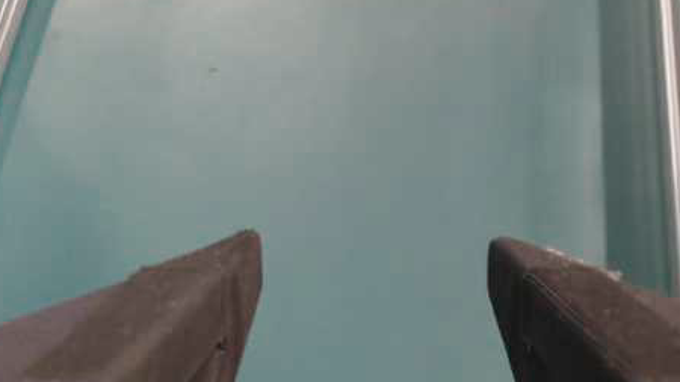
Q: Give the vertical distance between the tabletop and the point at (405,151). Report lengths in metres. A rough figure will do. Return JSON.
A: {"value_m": 0.00}
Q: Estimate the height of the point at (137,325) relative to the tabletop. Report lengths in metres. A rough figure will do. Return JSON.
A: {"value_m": 0.21}
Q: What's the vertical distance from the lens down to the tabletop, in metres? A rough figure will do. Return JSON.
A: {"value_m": 0.29}
